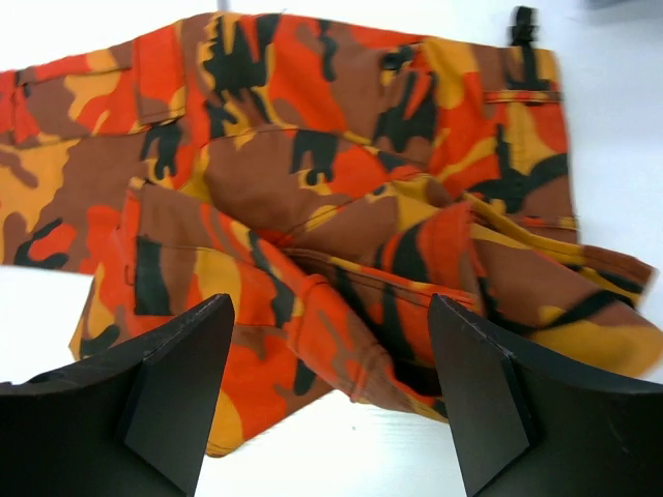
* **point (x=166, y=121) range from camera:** 40.6 centimetres
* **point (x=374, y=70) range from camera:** 36.1 centimetres
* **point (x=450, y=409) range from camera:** 12.1 centimetres
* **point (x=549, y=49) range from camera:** 35.4 centimetres
